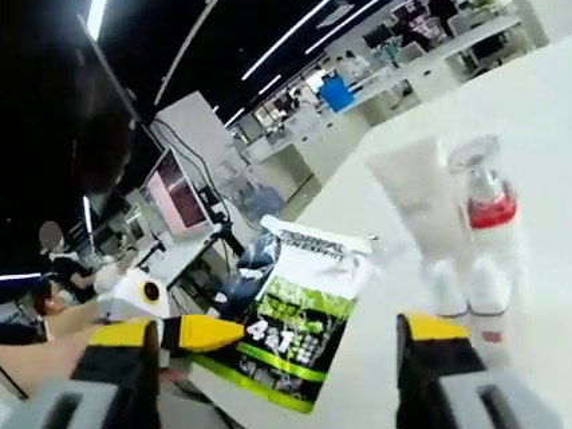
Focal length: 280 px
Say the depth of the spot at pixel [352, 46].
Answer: 4.59 meters.
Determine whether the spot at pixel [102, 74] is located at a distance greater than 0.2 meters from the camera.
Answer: Yes.
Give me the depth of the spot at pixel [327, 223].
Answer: 0.65 meters.
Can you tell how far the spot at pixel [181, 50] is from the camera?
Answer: 3.17 meters.
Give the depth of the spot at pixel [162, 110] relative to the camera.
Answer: 4.39 meters.
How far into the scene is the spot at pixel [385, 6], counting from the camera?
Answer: 3.94 meters.
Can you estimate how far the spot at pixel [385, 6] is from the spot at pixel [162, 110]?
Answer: 4.58 meters.
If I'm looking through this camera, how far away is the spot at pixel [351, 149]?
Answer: 2.77 meters.
